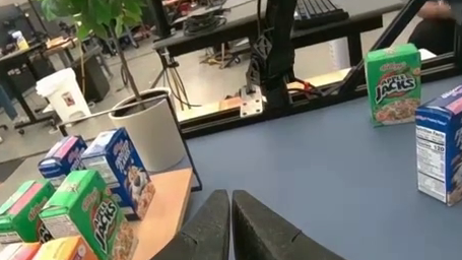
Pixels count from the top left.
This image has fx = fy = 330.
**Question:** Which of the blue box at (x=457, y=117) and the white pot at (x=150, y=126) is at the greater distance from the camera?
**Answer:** I'd go with the white pot.

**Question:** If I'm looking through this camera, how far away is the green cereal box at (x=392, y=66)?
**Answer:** The camera is 504 millimeters from the green cereal box at (x=392, y=66).

